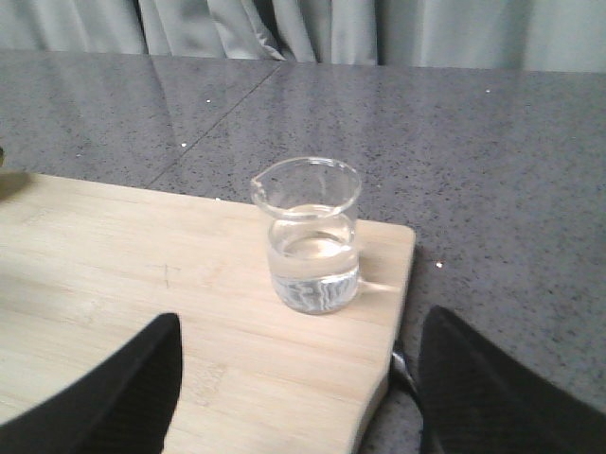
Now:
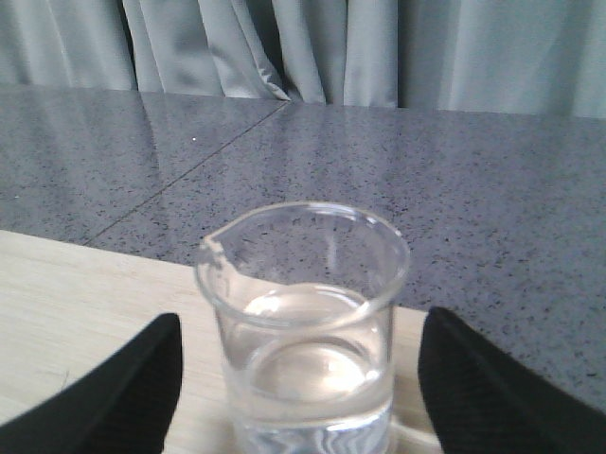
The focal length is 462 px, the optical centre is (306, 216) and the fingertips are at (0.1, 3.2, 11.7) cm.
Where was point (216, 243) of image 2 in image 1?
[258, 182]
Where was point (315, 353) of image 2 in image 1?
[314, 241]
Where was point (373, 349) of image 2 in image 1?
[345, 237]
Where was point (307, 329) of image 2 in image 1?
[312, 222]
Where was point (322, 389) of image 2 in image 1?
[319, 256]
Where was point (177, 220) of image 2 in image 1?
[208, 170]
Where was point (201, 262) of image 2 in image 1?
[252, 193]
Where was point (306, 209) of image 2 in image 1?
[306, 161]
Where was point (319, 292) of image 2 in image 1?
[316, 209]
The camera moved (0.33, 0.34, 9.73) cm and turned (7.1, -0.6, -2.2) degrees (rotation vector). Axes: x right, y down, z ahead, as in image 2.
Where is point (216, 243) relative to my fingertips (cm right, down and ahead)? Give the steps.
Match in image 1: (258, 182)
Lens distortion: small
With the camera's turn undone = (258, 182) rotated by (-7.1, 0.6, 2.2) degrees = (263, 238)
Shift in x = 263 − 216 = 47 px
Pixels from centre = 263 − 306 = -43 px
Depth = (focal length × move right − pixels from centre × move ahead) / shift = (462 × 0.33 − (-43) × 9.73) / 47 = (152.46 − (-418.39)) / 47 = 570.85 / 47 = 12.1 cm
Right of the camera = (x − centre x) × depth / focal length = (216 − 306) × 12.1 / 462 = -2.4 cm
Down from the camera = (y − centre y) × depth / focal length = (243 − 216) × 12.1 / 462 = 0.7 cm
Offset = (right, down, depth) − fingertips = (-2.4, 0.7, 12.1) − (0.1, 3.2, 11.7) = (-2.5, -2.5, 0.4) cm
Between the fingers? no
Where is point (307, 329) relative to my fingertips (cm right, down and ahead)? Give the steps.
Match in image 1: (312, 222)
Lens distortion: small
With the camera's turn undone = (312, 222) rotated by (-7.1, 0.6, 2.2) degrees = (316, 280)
Shift in y = 280 − 329 = -49 px
Pixels from centre = 280 − 216 = 64 px
Depth = (focal length × move down − pixels from centre × move ahead) / shift = (462 × 0.34 − 64 × 9.73) / (-49) = (157.08 − 622.72) / (-49) = -465.64 / (-49) = 9.5 cm
Right of the camera = (x − centre x) × depth / focal length = (307 − 306) × 9.5 / 462 = 0.0 cm
Down from the camera = (y − centre y) × depth / focal length = (329 − 216) × 9.5 / 462 = 2.3 cm
Offset = (right, down, depth) − fingertips = (0.0, 2.3, 9.5) − (0.1, 3.2, 11.7) = (-0.1, -0.9, -2.2) cm
Between the fingers? maybe
